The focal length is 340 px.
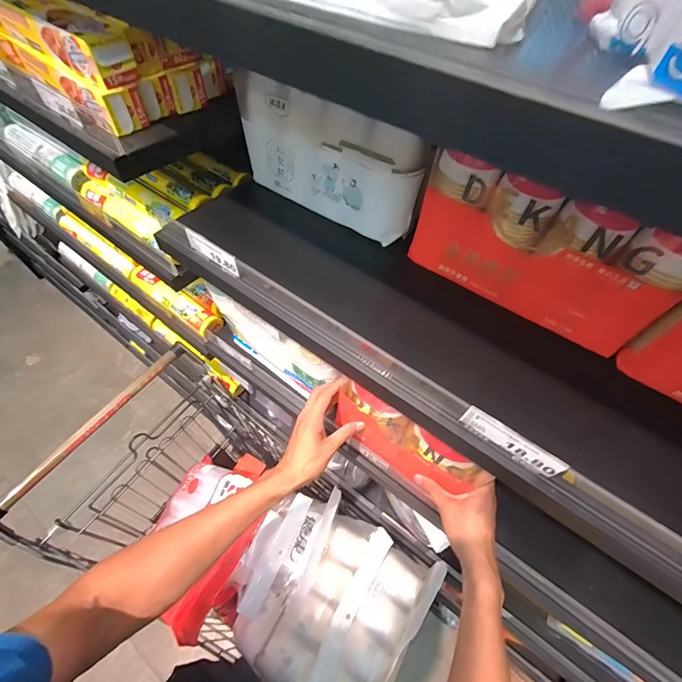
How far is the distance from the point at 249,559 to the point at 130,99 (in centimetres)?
76.4

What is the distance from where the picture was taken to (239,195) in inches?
22.66

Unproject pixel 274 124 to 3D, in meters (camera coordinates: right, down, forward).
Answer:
(-0.091, -0.298, 0.473)

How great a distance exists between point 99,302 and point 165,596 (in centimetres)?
147.0

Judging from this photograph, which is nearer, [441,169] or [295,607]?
[441,169]

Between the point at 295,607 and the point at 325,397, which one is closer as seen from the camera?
the point at 325,397

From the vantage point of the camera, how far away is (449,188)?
396mm

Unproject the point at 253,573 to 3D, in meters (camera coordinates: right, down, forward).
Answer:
(-0.165, 0.437, 0.648)

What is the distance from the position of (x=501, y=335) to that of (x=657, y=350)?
219 millimetres

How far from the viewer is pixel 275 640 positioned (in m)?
0.615

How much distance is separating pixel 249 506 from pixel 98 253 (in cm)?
76.1

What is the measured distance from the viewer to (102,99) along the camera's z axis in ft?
1.336

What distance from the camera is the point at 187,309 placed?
29.15 inches

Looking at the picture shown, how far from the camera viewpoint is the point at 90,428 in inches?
28.13

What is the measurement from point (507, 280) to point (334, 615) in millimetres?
633

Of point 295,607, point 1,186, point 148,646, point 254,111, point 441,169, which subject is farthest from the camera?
point 1,186

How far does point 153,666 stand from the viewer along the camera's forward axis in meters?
0.523

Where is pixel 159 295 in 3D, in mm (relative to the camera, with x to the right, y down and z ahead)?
(-405, -101, 766)

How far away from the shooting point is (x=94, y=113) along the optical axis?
429mm

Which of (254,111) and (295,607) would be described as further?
(295,607)

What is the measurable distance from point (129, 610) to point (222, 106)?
2.231ft

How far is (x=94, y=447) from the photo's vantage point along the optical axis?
1.494 meters

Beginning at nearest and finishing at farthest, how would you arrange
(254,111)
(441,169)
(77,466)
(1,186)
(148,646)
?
(441,169) < (254,111) < (148,646) < (1,186) < (77,466)
